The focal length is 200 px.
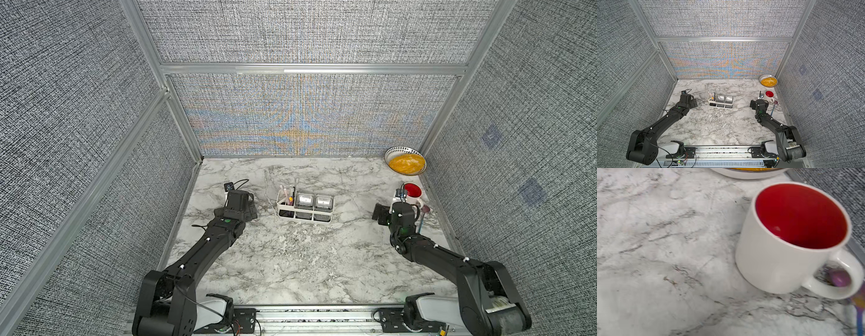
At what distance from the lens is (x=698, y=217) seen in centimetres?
29.8

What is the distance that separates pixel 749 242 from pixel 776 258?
31 millimetres

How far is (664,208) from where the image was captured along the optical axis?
29.8 centimetres

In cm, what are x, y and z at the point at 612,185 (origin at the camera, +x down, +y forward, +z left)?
(-11.2, 31.2, 20.9)

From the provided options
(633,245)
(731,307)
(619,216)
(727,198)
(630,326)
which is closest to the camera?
(630,326)

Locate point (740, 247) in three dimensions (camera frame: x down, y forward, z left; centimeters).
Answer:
(-0.5, 23.9, -0.9)

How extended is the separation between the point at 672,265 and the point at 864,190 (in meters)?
0.311

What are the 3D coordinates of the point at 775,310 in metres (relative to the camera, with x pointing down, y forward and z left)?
(0.059, 0.232, -0.045)

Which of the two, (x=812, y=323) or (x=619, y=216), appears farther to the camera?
(x=619, y=216)

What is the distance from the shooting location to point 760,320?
0.222 meters

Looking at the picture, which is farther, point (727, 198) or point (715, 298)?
point (727, 198)

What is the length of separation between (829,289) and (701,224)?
169 millimetres

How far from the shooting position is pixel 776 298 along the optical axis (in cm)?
24.1

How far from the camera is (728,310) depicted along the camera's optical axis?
0.726 feet

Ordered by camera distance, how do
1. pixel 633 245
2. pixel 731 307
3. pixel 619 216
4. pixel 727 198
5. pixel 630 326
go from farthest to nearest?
pixel 727 198 → pixel 619 216 → pixel 633 245 → pixel 731 307 → pixel 630 326

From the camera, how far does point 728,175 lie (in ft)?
1.103

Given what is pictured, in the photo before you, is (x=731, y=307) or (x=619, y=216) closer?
(x=731, y=307)

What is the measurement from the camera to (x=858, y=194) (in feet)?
1.216

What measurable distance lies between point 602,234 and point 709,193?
0.182 m

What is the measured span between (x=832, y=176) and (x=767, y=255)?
26.8cm

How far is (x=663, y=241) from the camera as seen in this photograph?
0.853ft

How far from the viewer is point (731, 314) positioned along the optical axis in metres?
0.220

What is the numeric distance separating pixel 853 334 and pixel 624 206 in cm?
32.6
